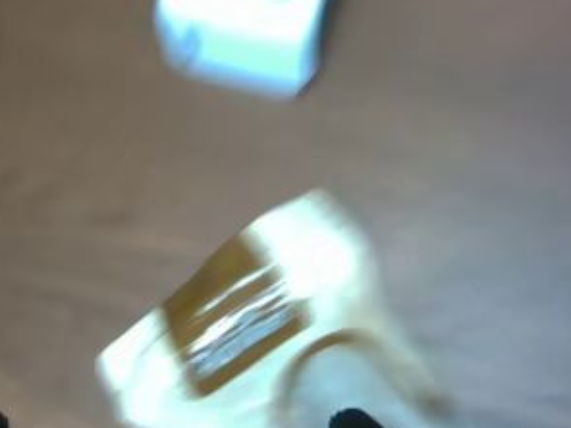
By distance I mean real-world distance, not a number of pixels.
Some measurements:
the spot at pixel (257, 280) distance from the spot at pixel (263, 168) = 6.8 cm.
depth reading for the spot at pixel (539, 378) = 31.3 cm.
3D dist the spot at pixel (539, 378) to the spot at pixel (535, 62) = 16.0 cm.
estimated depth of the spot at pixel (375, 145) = 34.9 cm.
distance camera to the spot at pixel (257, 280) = 32.1 cm.
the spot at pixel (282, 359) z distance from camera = 31.5 cm.
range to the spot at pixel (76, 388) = 33.9 cm.
